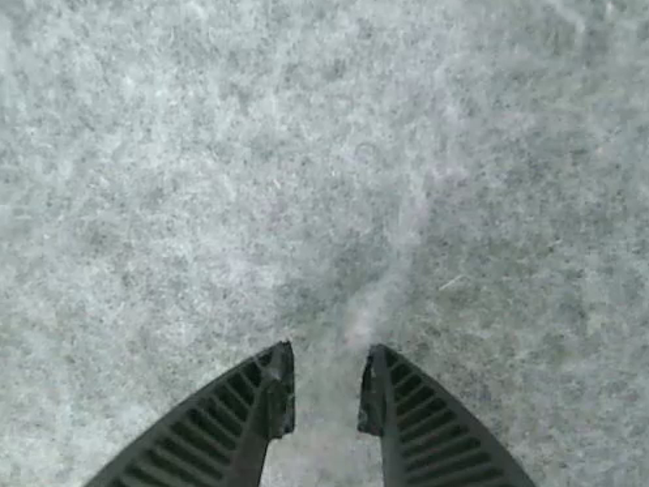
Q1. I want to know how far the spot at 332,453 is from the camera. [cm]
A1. 13.6 centimetres

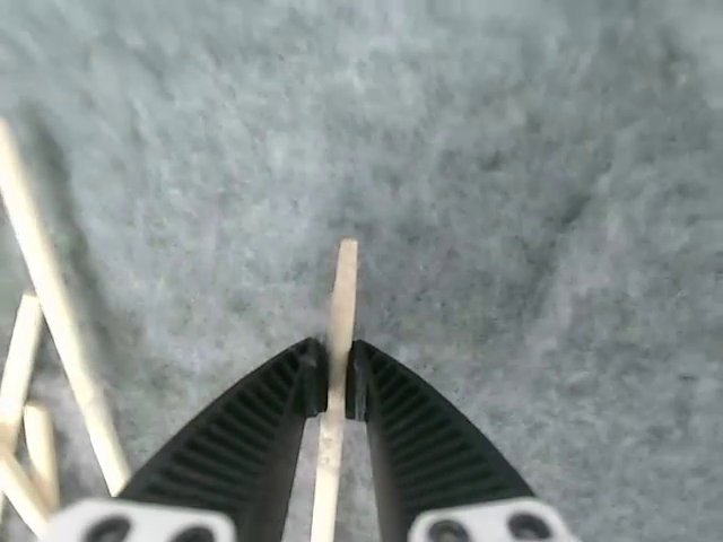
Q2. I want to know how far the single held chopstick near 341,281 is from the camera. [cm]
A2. 12.4 centimetres

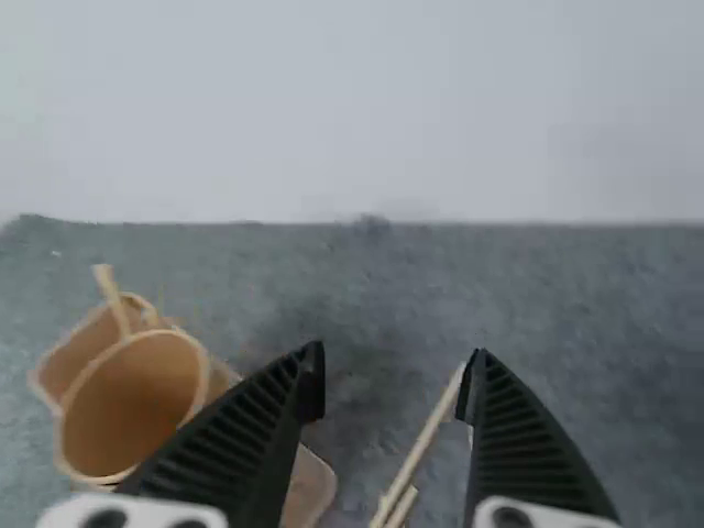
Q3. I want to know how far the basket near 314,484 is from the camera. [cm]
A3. 39.0 centimetres

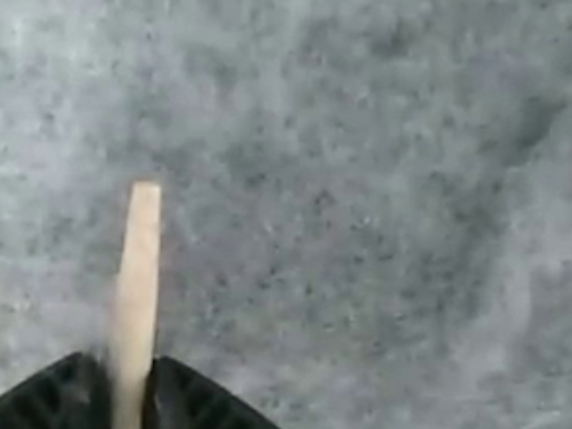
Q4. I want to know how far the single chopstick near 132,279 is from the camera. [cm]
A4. 12.3 centimetres

